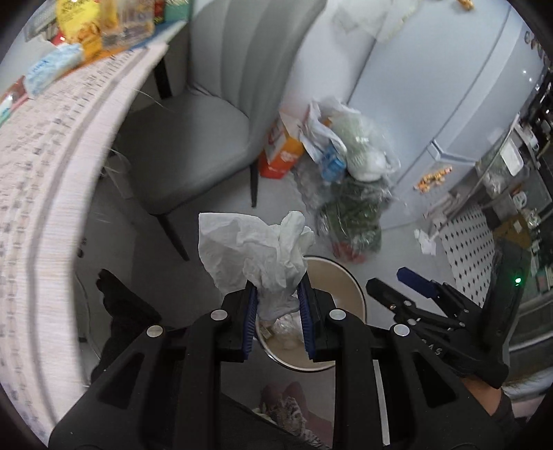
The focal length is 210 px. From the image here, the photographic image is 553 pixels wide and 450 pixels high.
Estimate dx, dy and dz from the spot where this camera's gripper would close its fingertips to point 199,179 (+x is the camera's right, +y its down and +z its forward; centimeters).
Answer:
(-18.0, -13.5, 33.9)

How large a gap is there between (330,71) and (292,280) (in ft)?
3.189

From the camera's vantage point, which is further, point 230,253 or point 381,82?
point 381,82

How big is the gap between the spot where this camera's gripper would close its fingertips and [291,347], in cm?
52.5

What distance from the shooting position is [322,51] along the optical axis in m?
0.655

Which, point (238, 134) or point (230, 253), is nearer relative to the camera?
point (230, 253)

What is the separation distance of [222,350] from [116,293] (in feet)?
2.231

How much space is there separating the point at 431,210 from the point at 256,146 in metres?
1.228

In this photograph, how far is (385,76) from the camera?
0.614 m

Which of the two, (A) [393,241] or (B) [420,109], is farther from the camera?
(A) [393,241]

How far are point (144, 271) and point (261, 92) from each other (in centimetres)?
77.3

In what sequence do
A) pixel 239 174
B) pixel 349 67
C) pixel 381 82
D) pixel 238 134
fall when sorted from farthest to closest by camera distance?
pixel 239 174 → pixel 349 67 → pixel 381 82 → pixel 238 134

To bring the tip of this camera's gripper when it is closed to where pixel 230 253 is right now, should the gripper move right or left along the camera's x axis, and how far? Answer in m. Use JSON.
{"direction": "left", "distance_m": 0.023}

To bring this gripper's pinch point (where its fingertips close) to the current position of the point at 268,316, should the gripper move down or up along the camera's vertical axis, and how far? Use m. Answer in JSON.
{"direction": "down", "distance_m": 0.021}

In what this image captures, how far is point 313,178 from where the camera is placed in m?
0.912

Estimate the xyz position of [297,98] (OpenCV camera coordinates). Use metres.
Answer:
(0.098, -0.568, 0.866)

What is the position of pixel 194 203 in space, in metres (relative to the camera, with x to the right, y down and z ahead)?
(-0.367, -0.083, 0.907)

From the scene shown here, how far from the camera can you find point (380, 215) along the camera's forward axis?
0.787 m

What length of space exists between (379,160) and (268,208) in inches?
20.81

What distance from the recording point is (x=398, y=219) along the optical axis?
0.946m

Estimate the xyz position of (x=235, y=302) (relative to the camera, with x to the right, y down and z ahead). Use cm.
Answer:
(-1.9, 3.7, 9.1)

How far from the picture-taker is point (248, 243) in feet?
0.334

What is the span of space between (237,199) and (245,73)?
56.3 cm

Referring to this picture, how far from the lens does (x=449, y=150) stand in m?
0.496

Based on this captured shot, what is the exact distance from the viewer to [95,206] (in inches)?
31.35

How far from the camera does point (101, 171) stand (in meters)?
0.106

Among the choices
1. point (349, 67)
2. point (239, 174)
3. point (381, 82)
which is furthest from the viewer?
point (239, 174)
